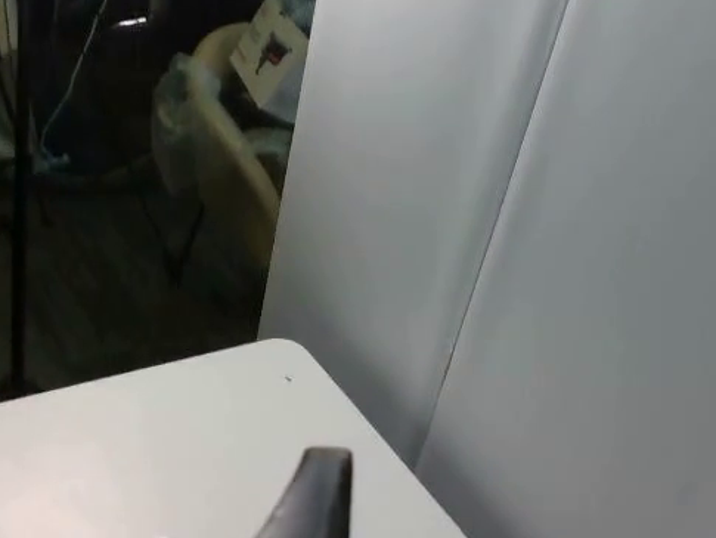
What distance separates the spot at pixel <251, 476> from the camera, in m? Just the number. 1.00
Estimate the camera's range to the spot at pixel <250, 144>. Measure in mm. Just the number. 2157
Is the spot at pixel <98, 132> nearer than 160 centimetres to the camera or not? no
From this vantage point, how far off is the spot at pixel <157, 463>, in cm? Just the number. 99
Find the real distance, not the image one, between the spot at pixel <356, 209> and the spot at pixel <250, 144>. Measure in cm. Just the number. 108
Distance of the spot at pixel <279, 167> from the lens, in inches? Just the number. 85
